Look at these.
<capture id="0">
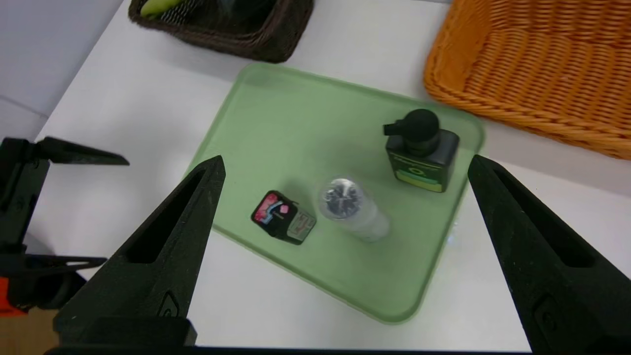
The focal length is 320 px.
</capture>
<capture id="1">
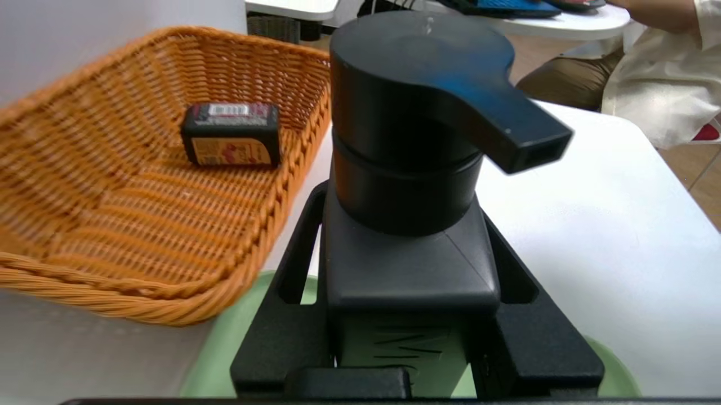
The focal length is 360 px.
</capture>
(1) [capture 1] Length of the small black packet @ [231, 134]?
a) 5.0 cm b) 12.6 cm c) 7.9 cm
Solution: c
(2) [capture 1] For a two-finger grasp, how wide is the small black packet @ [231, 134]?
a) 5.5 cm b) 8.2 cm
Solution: a
